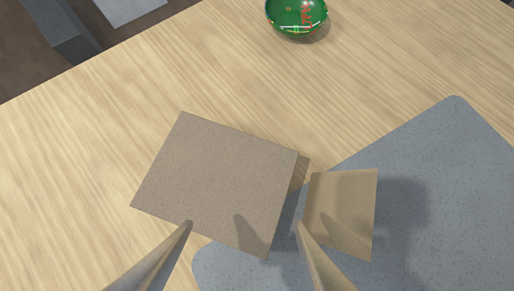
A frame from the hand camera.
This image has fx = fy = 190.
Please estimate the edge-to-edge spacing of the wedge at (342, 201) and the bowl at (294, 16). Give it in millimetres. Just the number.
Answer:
171
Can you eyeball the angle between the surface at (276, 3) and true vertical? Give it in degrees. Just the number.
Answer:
46
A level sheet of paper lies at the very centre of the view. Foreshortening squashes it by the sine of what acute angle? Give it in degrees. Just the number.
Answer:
71
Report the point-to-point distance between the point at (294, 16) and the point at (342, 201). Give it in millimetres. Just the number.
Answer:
256
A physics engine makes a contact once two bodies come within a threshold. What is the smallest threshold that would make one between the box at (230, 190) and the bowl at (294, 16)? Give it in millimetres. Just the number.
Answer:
151
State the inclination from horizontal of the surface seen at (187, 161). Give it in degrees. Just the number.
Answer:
0
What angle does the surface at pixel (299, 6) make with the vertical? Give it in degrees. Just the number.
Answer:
55
